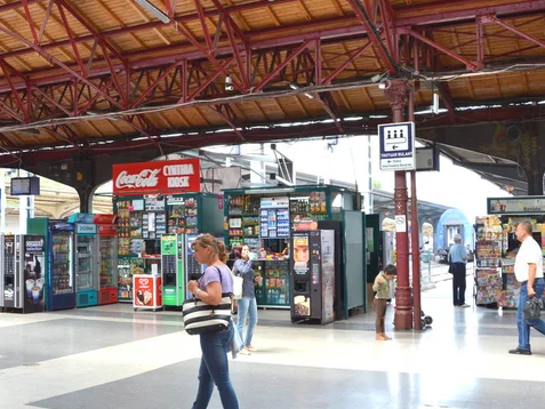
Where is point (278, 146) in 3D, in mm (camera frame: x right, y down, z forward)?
(224, -2260, 26611)

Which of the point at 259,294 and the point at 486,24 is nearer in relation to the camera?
the point at 486,24

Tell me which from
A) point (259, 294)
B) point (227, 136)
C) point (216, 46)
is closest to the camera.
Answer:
point (216, 46)

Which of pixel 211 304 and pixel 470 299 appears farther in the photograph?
pixel 470 299

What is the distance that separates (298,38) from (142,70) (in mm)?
4752

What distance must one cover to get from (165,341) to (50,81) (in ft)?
26.6

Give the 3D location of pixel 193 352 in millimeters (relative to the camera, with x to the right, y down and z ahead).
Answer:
(-1125, 2111, 9717)

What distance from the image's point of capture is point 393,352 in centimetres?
957

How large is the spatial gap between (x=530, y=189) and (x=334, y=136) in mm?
5133

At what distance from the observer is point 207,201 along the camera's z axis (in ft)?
54.7

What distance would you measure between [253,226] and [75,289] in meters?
4.58

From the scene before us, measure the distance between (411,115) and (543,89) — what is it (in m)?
4.90

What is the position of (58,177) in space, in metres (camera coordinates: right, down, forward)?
(-6.92, -0.87, 22.02)

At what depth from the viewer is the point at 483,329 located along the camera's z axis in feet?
38.6

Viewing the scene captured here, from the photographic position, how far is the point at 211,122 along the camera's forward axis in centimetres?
1950

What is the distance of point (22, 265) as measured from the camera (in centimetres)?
1518

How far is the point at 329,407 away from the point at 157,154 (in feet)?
48.3

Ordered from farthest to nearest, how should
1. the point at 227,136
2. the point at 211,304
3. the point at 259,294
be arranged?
the point at 227,136
the point at 259,294
the point at 211,304

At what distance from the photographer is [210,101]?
45.0 feet

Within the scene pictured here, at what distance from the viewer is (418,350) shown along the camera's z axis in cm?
976

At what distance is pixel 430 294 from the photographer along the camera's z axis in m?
19.6

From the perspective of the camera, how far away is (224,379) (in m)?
5.30

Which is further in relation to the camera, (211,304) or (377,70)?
(377,70)
